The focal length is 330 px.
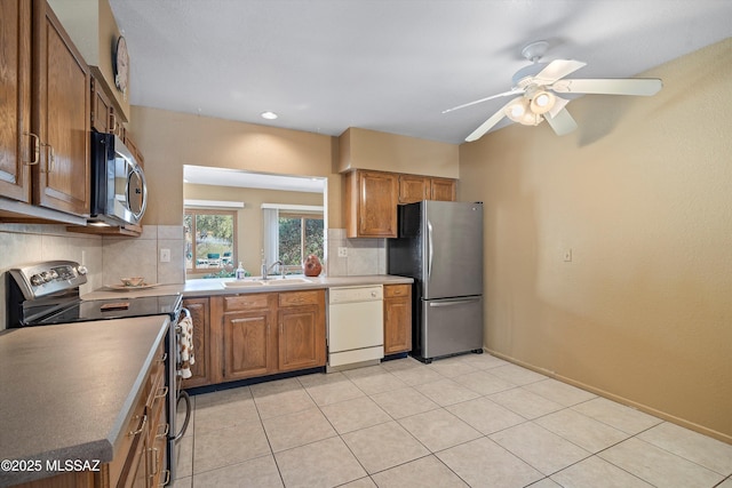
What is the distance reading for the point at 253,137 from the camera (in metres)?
3.37

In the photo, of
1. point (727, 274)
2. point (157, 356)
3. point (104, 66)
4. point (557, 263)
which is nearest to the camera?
point (157, 356)

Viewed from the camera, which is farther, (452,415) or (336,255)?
(336,255)

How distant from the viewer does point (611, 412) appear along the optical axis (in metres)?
2.41

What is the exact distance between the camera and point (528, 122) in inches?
85.6

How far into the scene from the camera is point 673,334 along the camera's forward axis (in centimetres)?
226

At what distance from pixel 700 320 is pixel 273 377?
126 inches

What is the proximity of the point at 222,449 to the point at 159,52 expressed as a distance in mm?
2532

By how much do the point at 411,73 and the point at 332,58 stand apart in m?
0.60

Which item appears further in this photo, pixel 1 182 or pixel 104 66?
pixel 104 66

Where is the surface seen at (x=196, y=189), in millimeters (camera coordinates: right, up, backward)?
(-3203, 1035, -6230)

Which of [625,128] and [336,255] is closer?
[625,128]

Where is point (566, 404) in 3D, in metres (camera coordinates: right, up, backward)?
(1.54, -1.23, -2.54)

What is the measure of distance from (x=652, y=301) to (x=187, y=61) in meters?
3.68

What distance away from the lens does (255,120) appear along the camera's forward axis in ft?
10.8

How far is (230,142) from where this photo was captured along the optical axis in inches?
129

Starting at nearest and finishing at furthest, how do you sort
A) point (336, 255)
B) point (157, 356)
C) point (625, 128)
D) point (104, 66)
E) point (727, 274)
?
point (157, 356)
point (104, 66)
point (727, 274)
point (625, 128)
point (336, 255)

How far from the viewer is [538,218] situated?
3.17m

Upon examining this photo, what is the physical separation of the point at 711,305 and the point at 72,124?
3.55 metres

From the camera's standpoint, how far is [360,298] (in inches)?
129

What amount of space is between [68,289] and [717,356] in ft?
12.7

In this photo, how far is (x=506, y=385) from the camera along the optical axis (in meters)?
2.86

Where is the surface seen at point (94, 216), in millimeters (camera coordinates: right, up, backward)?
(-1279, 129, -1556)
